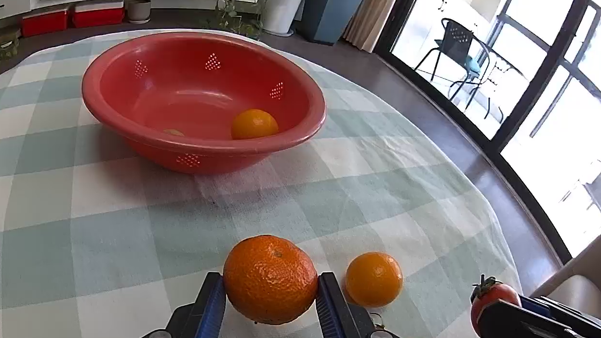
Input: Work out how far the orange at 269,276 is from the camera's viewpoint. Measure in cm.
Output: 10.7 cm.
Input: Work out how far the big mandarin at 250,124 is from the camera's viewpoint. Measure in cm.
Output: 22.5 cm.
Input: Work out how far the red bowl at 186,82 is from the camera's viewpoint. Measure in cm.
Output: 28.3 cm.
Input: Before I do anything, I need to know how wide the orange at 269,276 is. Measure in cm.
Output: 3.7 cm.
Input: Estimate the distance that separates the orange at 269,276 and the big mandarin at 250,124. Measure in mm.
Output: 148 mm.
